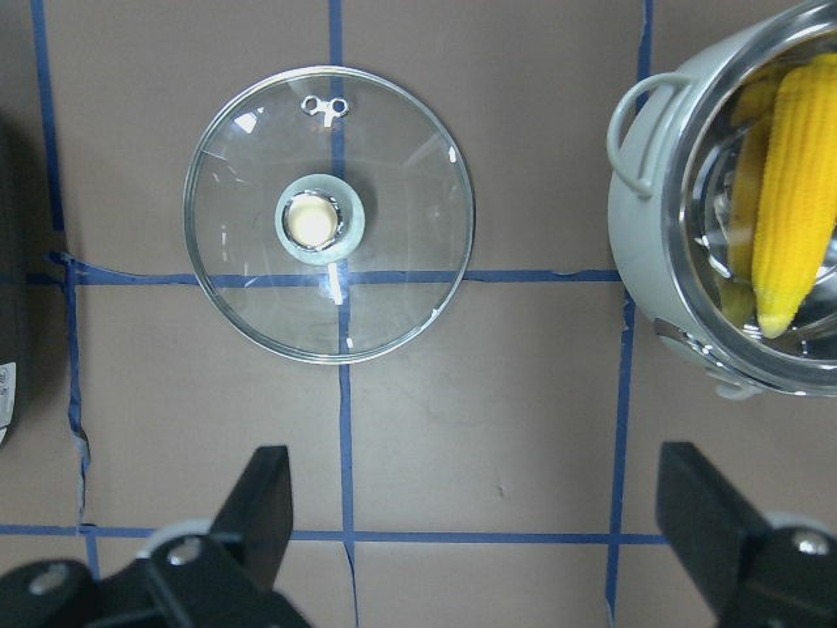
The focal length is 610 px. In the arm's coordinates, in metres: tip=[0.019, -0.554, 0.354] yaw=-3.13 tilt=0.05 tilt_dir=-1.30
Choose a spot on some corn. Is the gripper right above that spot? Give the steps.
Corn: at (798, 202)
Spot straight below the gripper: (459, 293)
Gap right in the image ~ 0.221 m
Gap up in the image ~ 0.069 m
Image right, in the arm's axes = (cos(yaw), sin(yaw)) = (cos(-3.13), sin(-3.13)) = (-1.000, -0.012)
Image up, in the arm's axes = (-sin(yaw), cos(yaw)) = (0.012, -1.000)
Move = gap right * image right + gap up * image up = 0.221 * (-1.000, -0.012) + 0.069 * (0.012, -1.000) = (-0.220, -0.072) m
New position = tip + move = (0.019, -0.554) + (-0.220, -0.072) = (-0.201, -0.626) m
Length of the move = sqrt((-0.220)**2 + (-0.072)**2) = 0.231 m
Lined up (within 0.02 m)? 0.231 >= 0.02, so no
